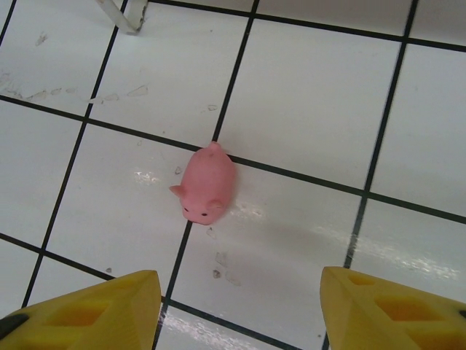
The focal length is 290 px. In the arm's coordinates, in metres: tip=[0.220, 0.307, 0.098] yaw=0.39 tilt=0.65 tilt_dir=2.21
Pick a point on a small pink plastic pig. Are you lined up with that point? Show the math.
Small pink plastic pig: at (206, 189)
Going straight down, the gripper lands at: (264, 256)
Gap right in the image ≈ -0.029 m
Gap up in the image ≈ 0.040 m
Image right, in the arm's axes = (cos(yaw), sin(yaw)) = (cos(0.39), sin(0.39)) = (0.925, 0.380)
Image up, in the arm's axes = (-sin(yaw), cos(yaw)) = (-0.380, 0.925)
Move = gap right × image right + gap up × image up = -0.029 × (0.925, 0.380) + 0.040 × (-0.380, 0.925) = (-0.042, 0.026) m
Target = tip + move = (0.220, 0.307) + (-0.042, 0.026) = (0.178, 0.333) m
Distance to move = √((-0.042)² + 0.026²) = 0.049 m
Lined up (within 0.02 m)? 0.049 ≥ 0.02, so no
